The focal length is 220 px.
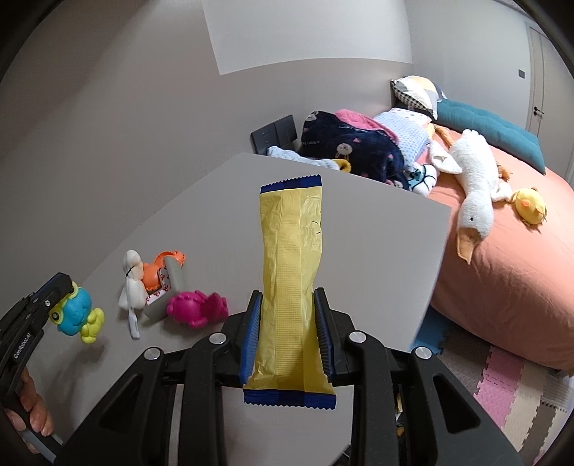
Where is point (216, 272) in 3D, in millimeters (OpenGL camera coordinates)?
(-93, -40, -271)

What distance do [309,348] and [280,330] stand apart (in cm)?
1.6

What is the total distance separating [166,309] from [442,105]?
199.7cm

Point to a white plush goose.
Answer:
(474, 179)

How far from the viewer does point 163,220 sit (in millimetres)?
383

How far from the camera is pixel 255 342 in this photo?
0.088 metres

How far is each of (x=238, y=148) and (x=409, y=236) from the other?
453 millimetres

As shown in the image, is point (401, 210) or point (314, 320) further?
point (401, 210)

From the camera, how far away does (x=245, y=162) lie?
484mm

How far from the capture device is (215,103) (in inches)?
16.13

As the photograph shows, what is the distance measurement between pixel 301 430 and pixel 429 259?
232mm

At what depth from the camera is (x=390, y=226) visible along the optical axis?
276 millimetres

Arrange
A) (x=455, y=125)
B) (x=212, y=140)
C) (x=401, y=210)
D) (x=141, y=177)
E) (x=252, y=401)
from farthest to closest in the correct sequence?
(x=455, y=125) → (x=212, y=140) → (x=141, y=177) → (x=401, y=210) → (x=252, y=401)

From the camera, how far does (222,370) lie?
0.064 meters

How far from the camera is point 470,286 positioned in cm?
57.2

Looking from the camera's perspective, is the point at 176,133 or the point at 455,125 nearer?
the point at 176,133

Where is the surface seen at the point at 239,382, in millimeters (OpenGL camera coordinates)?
(-17, -48, -63)

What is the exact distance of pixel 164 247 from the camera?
1.066 ft
